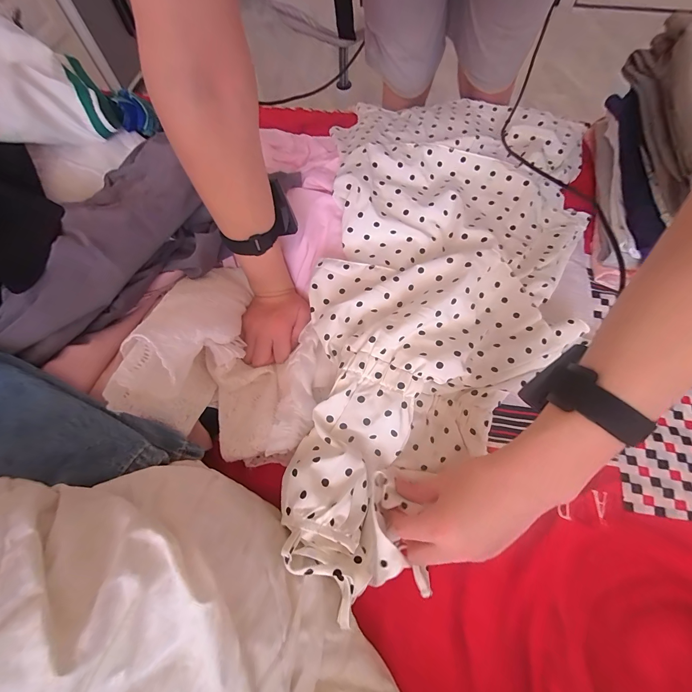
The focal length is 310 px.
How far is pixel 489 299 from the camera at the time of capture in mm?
399

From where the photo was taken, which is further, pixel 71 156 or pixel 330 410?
pixel 71 156

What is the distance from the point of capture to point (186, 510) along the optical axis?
0.768 ft

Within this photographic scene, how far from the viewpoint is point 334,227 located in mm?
461

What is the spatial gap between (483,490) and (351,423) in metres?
0.14

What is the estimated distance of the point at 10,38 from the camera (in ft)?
1.32

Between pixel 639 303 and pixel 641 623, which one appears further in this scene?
pixel 641 623

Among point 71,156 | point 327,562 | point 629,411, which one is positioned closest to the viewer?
point 629,411

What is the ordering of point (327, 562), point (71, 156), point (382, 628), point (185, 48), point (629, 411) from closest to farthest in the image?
point (185, 48) < point (629, 411) < point (327, 562) < point (382, 628) < point (71, 156)

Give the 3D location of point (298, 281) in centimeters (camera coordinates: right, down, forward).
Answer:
(-7.2, -9.6, 47.0)

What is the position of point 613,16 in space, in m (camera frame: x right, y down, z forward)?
(1.190, -1.465, 1.391)

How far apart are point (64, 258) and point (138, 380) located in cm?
15.9

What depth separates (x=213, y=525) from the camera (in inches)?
9.34

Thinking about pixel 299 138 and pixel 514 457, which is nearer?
pixel 514 457

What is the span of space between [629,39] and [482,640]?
2256 millimetres

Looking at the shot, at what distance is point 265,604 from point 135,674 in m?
0.08

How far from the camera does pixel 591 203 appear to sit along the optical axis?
20.33 inches

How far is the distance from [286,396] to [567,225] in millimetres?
489

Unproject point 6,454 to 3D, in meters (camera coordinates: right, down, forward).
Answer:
(-0.296, 0.095, 0.273)

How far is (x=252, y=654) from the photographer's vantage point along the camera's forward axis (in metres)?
0.22

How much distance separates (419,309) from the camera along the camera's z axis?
1.167ft

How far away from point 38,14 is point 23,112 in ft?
3.44

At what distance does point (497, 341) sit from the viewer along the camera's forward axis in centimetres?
38.8
